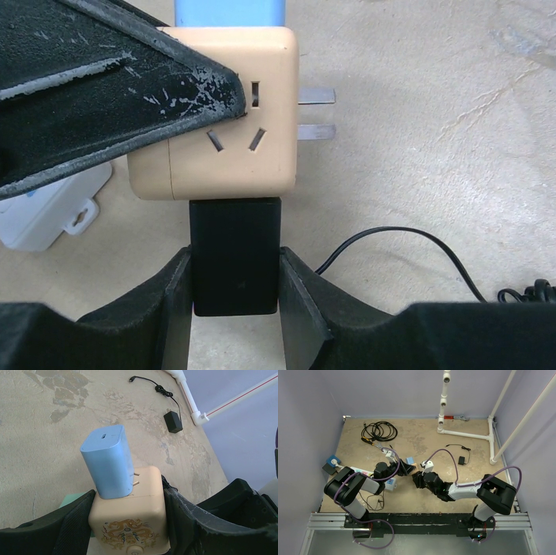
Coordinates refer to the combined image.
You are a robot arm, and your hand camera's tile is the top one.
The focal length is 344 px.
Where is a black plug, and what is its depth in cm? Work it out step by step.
Pixel: (233, 252)
Opposite edges: (192, 259), (279, 255)
Apparent span = √((279 - 192)² + (259 - 255)²) = 87 px
True span ≈ 3.2 cm
Depth = focal length · true span / apparent span = 344 · 3.2 / 87 = 12.7 cm
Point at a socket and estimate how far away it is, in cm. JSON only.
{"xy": [232, 142], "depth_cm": 10.8}
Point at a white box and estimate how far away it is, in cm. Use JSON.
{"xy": [47, 217], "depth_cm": 21.3}
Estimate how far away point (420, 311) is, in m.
0.037
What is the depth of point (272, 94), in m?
0.106
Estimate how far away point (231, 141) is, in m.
0.107
